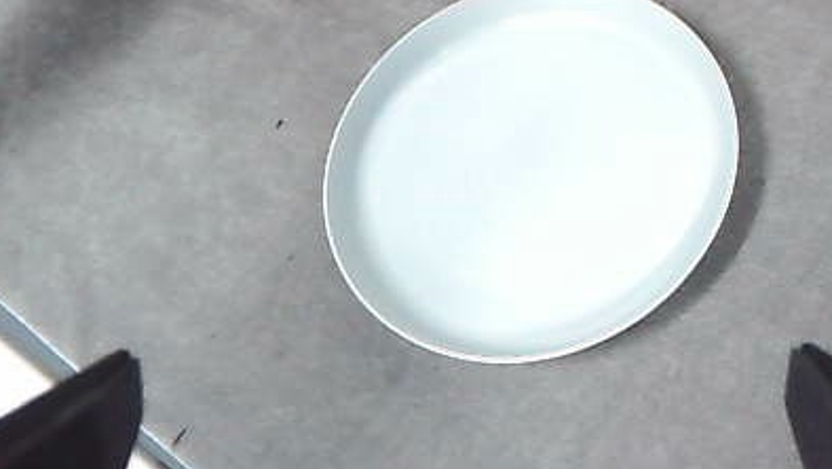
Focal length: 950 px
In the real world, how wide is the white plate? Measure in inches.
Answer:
roughly 7.3 inches
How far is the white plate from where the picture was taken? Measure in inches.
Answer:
It's 16.8 inches away.
